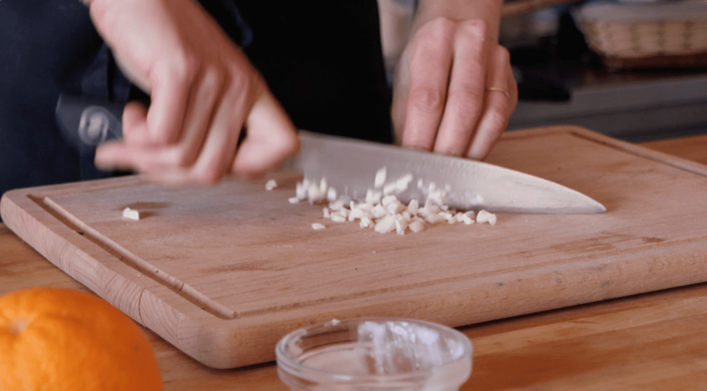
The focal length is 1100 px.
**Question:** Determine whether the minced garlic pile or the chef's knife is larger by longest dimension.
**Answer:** chef's knife

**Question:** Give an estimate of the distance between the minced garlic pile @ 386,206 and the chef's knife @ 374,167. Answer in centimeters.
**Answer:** 2.9

